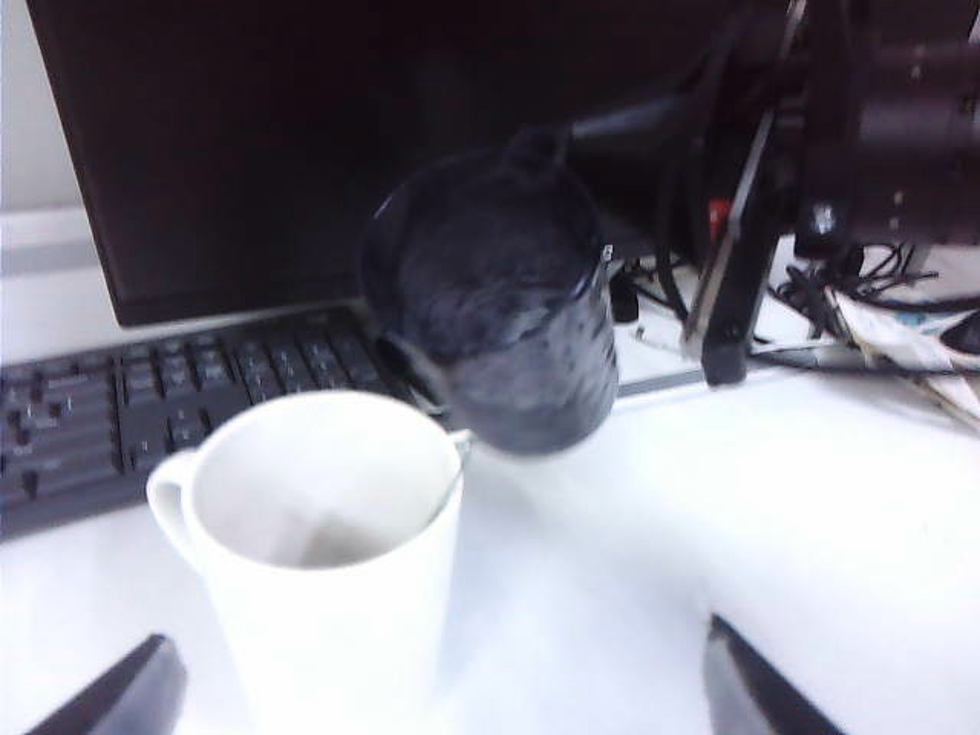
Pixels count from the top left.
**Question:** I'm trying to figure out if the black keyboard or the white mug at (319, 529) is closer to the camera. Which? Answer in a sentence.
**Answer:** The white mug is nearer the lens.

